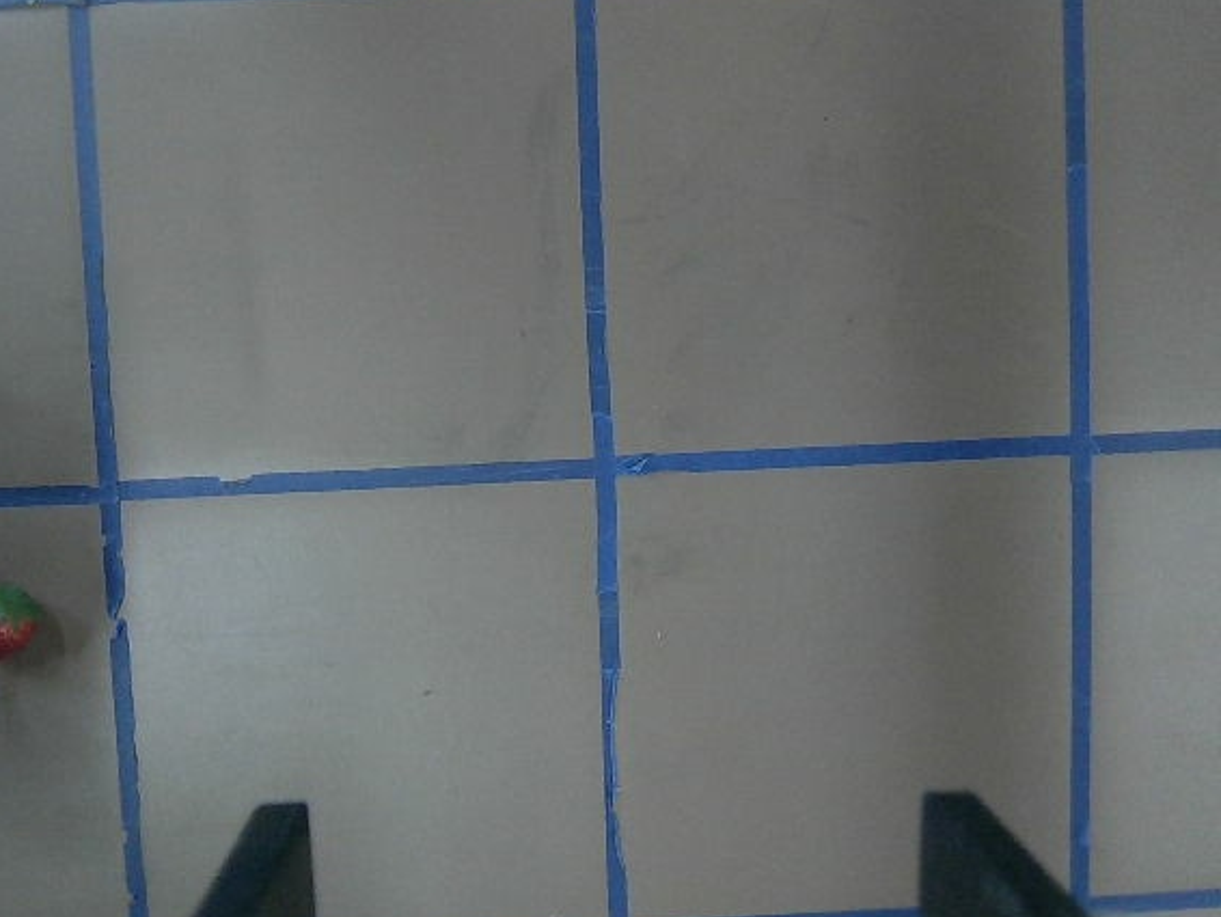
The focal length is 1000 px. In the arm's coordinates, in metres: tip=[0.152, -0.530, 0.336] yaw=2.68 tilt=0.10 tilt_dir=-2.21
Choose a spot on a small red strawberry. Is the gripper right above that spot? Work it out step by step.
Small red strawberry: at (1, 620)
Where the gripper would land: (554, 574)
Offset right in the image ≈ -0.259 m
Offset up in the image ≈ -0.011 m
Image right, in the arm's axes = (cos(yaw), sin(yaw)) = (cos(2.68), sin(2.68)) = (-0.895, 0.445)
Image up, in the arm's axes = (-sin(yaw), cos(yaw)) = (-0.445, -0.895)
Move = offset right × image right + offset up × image up = -0.259 × (-0.895, 0.445) + (-0.011) × (-0.445, -0.895) = (0.237, -0.105) m
New position = tip + move = (0.152, -0.530) + (0.237, -0.105) = (0.389, -0.635) m
Length of the move = √(0.237² + (-0.105)²) = 0.259 m
Lined up (within 0.02 m)? 0.259 ≥ 0.02, so no
